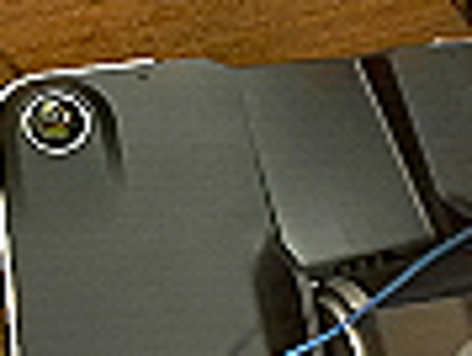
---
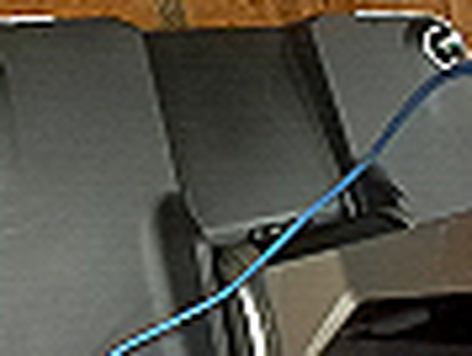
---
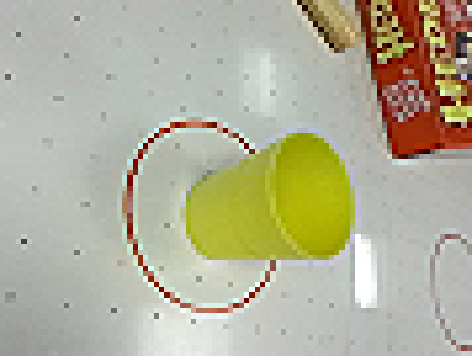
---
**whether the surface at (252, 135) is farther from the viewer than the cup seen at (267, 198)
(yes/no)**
Yes

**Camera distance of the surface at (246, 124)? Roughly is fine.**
About 36 cm

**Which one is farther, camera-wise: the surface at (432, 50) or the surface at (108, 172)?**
The surface at (432, 50)

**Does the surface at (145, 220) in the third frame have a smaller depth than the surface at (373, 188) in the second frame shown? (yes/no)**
Yes

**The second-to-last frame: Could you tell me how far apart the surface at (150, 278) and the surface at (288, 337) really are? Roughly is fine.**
About 14 cm

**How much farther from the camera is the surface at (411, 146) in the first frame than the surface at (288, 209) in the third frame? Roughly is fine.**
22 cm

